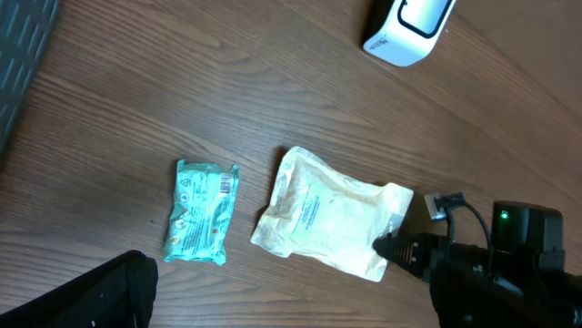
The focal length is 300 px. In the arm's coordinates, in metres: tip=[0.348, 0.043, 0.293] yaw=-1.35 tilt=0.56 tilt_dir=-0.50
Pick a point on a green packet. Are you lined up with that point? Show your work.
Green packet: at (205, 194)
Going straight down, the gripper lands at: (201, 182)
Error right in the picture ≈ 0.004 m
Error up in the picture ≈ -0.014 m
Picture right, in the arm's axes = (cos(yaw), sin(yaw)) = (cos(-1.35), sin(-1.35)) = (0.219, -0.976)
Picture up, in the arm's axes = (-sin(yaw), cos(yaw)) = (0.976, 0.219)
Move = error right × picture right + error up × picture up = 0.004 × (0.219, -0.976) + (-0.014) × (0.976, 0.219) = (-0.013, -0.007) m
Goal = tip + move = (0.348, 0.043) + (-0.013, -0.007) = (0.335, 0.036) m
Length of the move = √((-0.013)² + (-0.007)²) = 0.015 m
Lined up (within 0.02 m)? 0.015 < 0.02, so yes
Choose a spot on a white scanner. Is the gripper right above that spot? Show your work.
White scanner: at (406, 21)
Going straight down, the gripper lands at: (201, 182)
Error right in the picture ≈ 0.260 m
Error up in the picture ≈ 0.215 m
Picture right, in the arm's axes = (cos(yaw), sin(yaw)) = (cos(-1.35), sin(-1.35)) = (0.219, -0.976)
Picture up, in the arm's axes = (-sin(yaw), cos(yaw)) = (0.976, 0.219)
Move = error right × picture right + error up × picture up = 0.260 × (0.219, -0.976) + 0.215 × (0.976, 0.219) = (0.267, -0.207) m
Goal = tip + move = (0.348, 0.043) + (0.267, -0.207) = (0.615, -0.164) m
Length of the move = √(0.267² + (-0.207)²) = 0.338 m
Lined up (within 0.02 m)? 0.338 ≥ 0.02, so no
